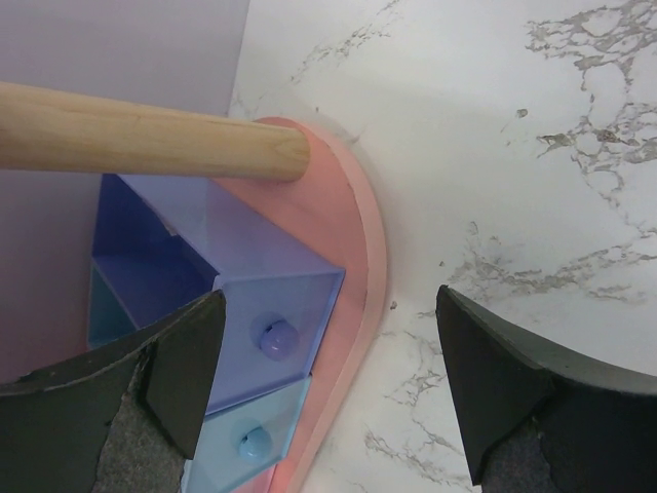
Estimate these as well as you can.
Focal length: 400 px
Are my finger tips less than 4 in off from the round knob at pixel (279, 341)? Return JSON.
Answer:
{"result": true}
